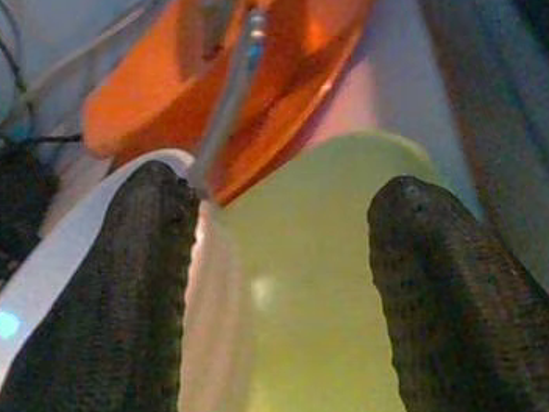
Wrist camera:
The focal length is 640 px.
- the surface at (414, 219) camera depth: 0.086m
- the surface at (474, 225) to the surface at (409, 356) dist: 0.020m
- distant one of the surface at (490, 49), the surface at (524, 284): the surface at (490, 49)
- camera-to-surface at (409, 356) distance: 0.087m
- the surface at (106, 411) range from camera: 0.058m
- depth order the surface at (479, 170) vs the surface at (474, 225) - farther: the surface at (479, 170)
